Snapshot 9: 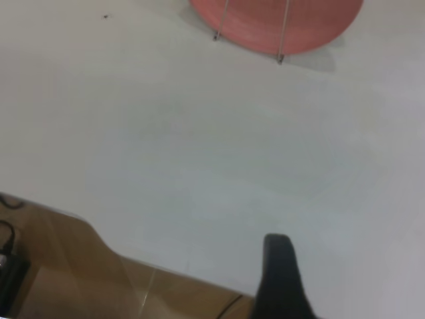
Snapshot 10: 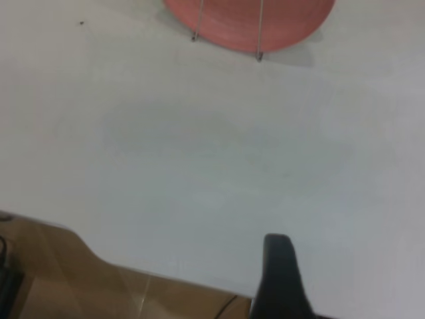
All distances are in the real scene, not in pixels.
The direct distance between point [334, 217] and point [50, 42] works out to 38.3 cm.
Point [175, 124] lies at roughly 45.6 cm from the camera.
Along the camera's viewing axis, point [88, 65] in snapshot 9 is 47.6 cm out.
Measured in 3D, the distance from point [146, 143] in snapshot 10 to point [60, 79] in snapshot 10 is 12.7 cm.
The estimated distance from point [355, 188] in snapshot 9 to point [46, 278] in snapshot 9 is 89.4 cm.
